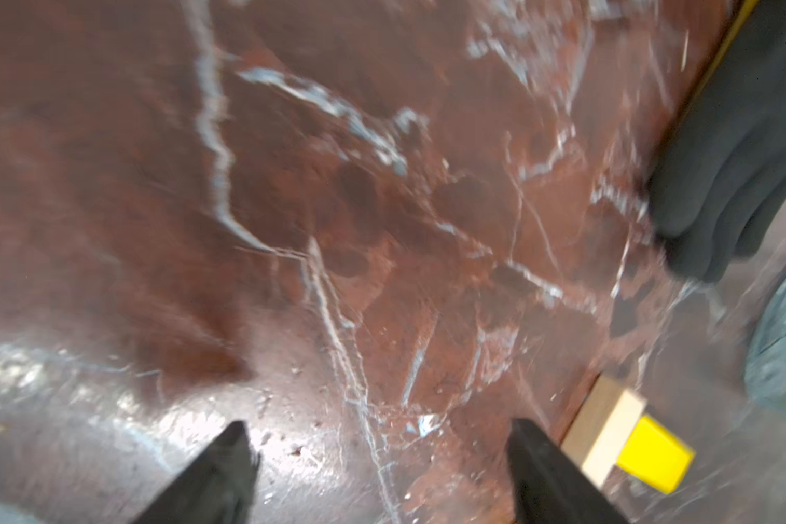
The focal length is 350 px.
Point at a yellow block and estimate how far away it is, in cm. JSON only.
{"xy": [657, 457], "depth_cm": 21.5}
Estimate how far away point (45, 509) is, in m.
0.095
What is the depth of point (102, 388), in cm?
9.5
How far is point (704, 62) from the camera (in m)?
0.175
